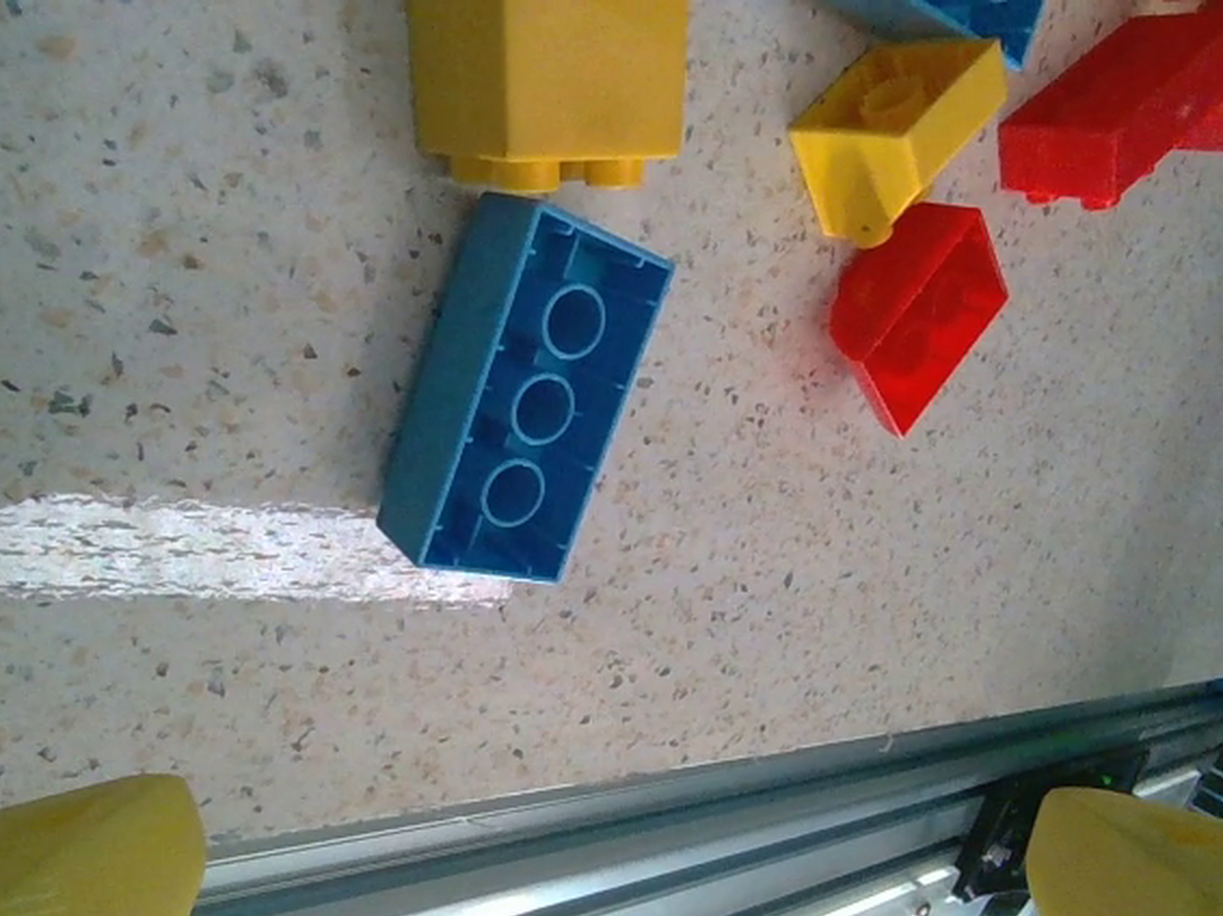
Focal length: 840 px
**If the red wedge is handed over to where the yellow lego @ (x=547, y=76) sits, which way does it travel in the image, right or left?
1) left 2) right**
1

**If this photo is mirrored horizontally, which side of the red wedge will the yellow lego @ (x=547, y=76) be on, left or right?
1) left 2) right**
2

